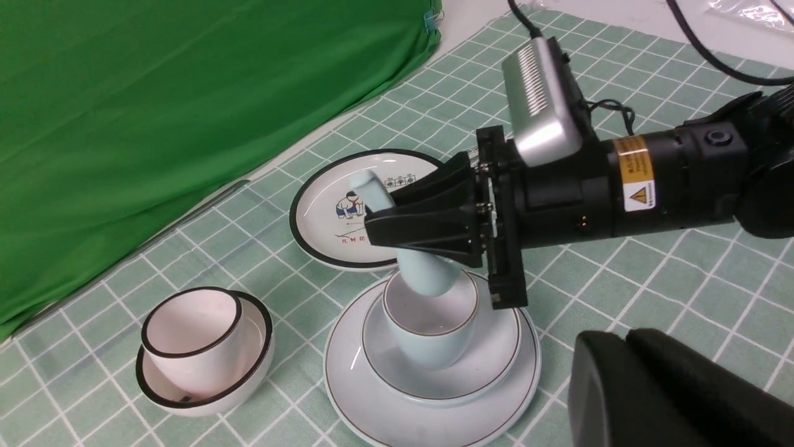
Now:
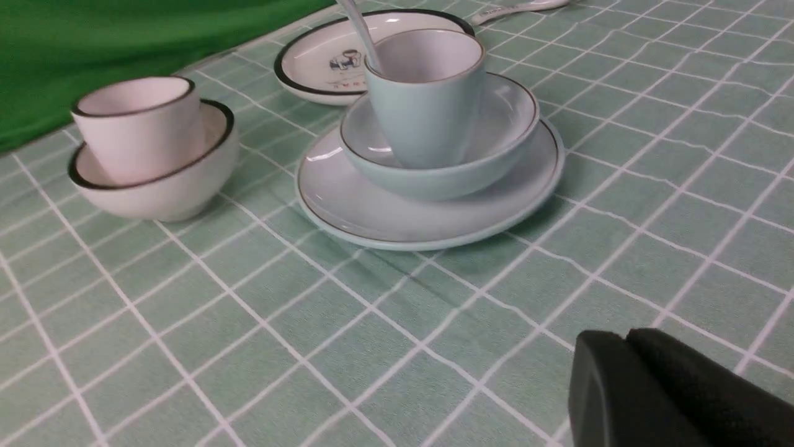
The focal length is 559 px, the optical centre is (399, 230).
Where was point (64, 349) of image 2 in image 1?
out of view
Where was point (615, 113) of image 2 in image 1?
[580, 290]
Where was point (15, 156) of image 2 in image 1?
[63, 313]
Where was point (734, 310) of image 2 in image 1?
out of view
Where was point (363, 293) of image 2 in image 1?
out of view
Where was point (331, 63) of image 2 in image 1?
[337, 209]
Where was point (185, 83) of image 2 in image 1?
[232, 302]
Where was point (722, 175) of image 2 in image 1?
hidden
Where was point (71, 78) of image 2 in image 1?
[104, 231]
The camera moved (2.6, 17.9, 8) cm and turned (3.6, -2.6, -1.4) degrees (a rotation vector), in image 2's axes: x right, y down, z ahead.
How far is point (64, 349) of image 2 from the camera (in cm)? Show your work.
Same point in image 1: out of view, so can't triangulate
Depth by eye ≈ 31.8 cm
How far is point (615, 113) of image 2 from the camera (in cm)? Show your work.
Same point in image 1: (580, 290)
Lens distortion: small
Without the rotation = (580, 290) rotated by (-3.6, 2.6, 1.4) degrees = (608, 332)
Disparity in y = 332 - 113 = 219 px
Pixels from centre = 332 - 230 = 102 px
Depth = (focal length × move down - pixels from centre × move ahead) / disparity = (559 × 17.9 - 102 × 8) / 219 = (10006.1 - 816) / 219 = 9190.1 / 219 = 42.0 cm
